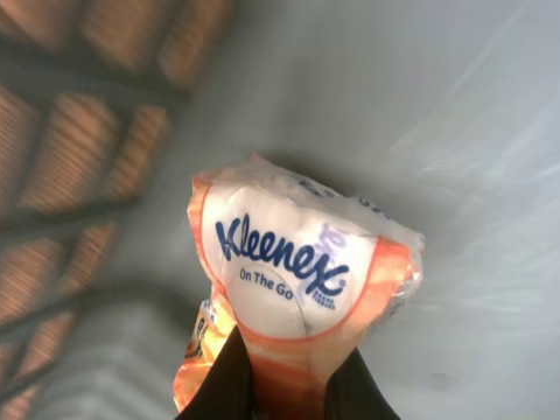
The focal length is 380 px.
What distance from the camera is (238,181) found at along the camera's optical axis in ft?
0.263

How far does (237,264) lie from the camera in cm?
7.4

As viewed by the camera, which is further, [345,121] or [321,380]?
[345,121]

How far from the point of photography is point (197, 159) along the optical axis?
13.7 centimetres

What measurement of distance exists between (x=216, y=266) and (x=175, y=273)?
0.076 meters

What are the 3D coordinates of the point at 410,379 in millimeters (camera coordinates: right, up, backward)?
(47, -62, -137)

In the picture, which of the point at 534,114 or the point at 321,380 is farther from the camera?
the point at 534,114

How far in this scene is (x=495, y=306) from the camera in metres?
0.126

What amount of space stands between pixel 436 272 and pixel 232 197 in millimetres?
84

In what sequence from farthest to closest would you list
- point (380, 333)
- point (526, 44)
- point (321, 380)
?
1. point (380, 333)
2. point (526, 44)
3. point (321, 380)

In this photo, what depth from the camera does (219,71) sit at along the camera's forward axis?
0.128 metres

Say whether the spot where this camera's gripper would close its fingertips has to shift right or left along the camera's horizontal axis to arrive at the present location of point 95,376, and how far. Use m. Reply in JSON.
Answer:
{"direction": "left", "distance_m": 0.080}

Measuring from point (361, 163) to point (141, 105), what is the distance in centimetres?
7.8

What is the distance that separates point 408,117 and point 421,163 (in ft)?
0.051

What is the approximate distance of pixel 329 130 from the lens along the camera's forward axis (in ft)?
0.409

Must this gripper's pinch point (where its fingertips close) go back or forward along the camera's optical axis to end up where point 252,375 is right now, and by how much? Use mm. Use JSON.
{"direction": "back", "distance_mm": 22}

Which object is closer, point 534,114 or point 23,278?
point 534,114

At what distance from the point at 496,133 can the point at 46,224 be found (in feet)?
0.521

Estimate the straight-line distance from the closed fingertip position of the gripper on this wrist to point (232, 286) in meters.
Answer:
0.030

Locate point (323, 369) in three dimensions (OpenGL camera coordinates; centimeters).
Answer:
(0.8, -2.8, -6.6)

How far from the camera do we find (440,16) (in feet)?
0.367

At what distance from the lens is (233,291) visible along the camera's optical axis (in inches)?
2.87

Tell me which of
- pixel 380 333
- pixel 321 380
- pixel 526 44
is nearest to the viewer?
pixel 321 380

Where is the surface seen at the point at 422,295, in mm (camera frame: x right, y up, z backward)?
(49, -30, -131)

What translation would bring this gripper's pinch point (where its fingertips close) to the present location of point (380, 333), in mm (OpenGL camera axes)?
(37, -10, -41)

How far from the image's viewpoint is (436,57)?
0.114 meters

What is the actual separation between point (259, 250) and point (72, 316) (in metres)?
0.130
